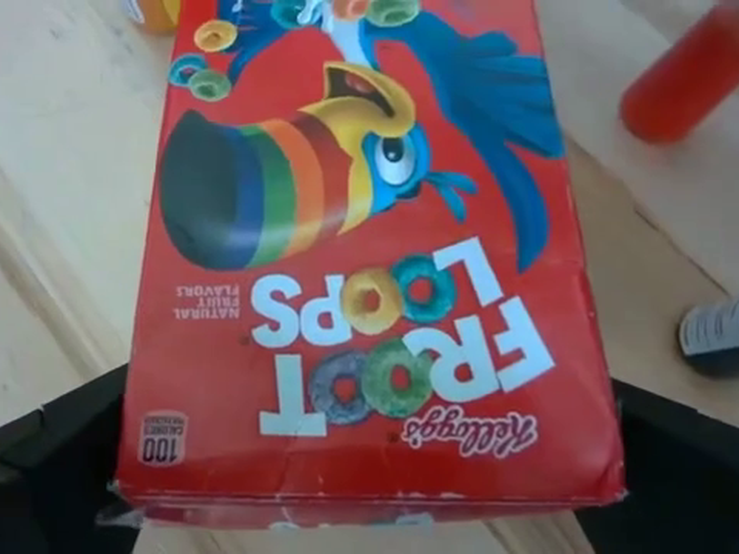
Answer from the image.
The estimated depth of the red cereal box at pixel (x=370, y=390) from the camera is three inches.
